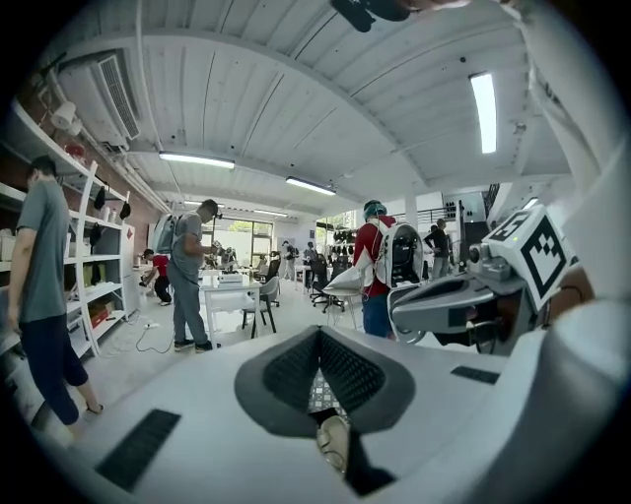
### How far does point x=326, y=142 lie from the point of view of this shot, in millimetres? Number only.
2025

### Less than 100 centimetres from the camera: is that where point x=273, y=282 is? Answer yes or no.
No.

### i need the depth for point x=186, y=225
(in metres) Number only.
1.106

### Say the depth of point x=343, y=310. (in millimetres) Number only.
2841

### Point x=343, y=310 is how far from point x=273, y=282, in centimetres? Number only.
162.1

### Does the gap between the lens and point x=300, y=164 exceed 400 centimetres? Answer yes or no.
No.

